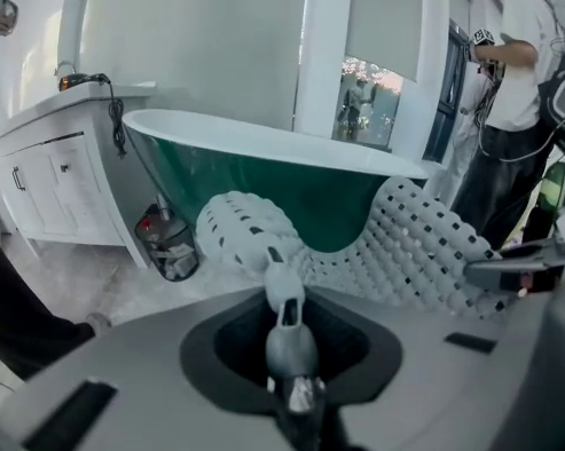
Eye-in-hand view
Q: At which pixel can you see a small bin, and how far away, in inches? Answer 'can't see it' if you can't see it.
A: x=166, y=244, 24.2 in
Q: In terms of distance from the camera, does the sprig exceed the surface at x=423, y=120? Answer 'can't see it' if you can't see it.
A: can't see it
